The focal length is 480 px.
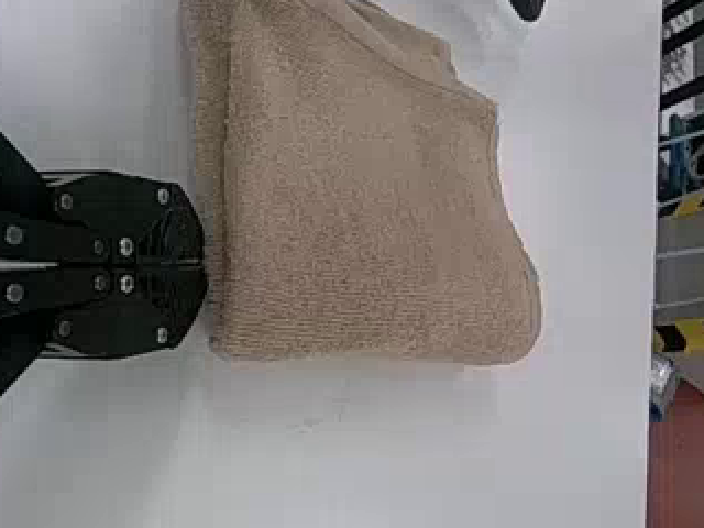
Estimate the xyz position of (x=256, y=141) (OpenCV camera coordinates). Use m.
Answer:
(-0.042, -0.053, 0.210)

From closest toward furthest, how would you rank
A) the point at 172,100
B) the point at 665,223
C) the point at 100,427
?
the point at 100,427, the point at 172,100, the point at 665,223

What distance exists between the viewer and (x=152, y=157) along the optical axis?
214 mm

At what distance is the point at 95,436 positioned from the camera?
18.3 cm

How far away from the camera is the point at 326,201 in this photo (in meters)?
0.226

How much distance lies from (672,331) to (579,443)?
1.923 metres

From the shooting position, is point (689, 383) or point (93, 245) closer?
point (93, 245)

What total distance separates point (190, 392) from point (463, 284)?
146mm

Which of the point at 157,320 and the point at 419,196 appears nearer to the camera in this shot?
the point at 157,320

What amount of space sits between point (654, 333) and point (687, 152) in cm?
89.7

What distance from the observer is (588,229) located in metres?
0.411

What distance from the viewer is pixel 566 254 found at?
1.258 feet

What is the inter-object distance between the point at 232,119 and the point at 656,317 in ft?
7.289

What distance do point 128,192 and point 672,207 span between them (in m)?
2.507

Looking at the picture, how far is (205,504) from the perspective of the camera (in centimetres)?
19.9

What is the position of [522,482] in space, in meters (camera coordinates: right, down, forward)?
(0.111, 0.142, 0.305)

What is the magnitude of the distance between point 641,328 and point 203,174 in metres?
0.404

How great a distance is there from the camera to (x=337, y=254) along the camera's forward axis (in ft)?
0.721

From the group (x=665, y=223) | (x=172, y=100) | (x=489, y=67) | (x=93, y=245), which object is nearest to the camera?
(x=93, y=245)

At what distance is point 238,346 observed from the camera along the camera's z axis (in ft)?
0.635

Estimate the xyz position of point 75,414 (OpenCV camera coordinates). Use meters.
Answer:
(-0.103, 0.056, 0.181)

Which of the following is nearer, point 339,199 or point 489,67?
point 339,199

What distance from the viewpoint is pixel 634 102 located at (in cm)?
51.7
